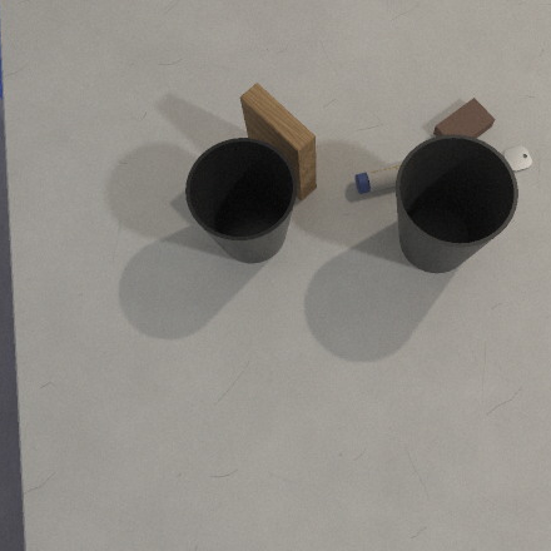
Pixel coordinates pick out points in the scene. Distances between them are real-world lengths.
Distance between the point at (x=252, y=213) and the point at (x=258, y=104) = 4 inches
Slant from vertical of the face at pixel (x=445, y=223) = 90 degrees
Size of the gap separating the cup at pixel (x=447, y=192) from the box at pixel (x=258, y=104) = 3 inches
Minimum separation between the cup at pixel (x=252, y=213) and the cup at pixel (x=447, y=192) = 3 inches
